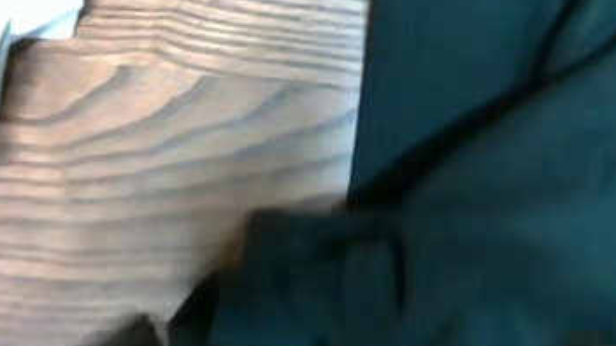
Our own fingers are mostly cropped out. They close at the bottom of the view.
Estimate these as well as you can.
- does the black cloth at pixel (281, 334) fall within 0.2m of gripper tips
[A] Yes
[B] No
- A
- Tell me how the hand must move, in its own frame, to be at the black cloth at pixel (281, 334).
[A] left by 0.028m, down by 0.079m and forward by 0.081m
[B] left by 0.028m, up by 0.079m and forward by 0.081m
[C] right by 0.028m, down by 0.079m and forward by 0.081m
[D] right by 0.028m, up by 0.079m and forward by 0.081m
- A
